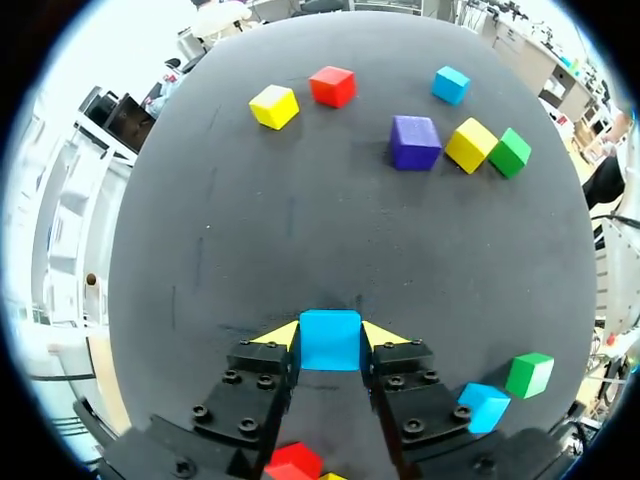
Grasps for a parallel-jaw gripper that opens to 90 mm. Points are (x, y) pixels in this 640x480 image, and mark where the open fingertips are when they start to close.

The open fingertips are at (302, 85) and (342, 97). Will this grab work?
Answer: No

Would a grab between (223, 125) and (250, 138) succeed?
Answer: No

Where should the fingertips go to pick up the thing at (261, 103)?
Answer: [[254, 138], [300, 92]]

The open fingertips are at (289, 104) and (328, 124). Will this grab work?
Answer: No

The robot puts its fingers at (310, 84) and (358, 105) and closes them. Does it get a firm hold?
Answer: Yes

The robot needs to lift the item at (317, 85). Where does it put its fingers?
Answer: [[313, 112], [358, 79]]

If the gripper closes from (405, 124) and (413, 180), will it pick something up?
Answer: Yes

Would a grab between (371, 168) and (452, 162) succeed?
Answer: Yes

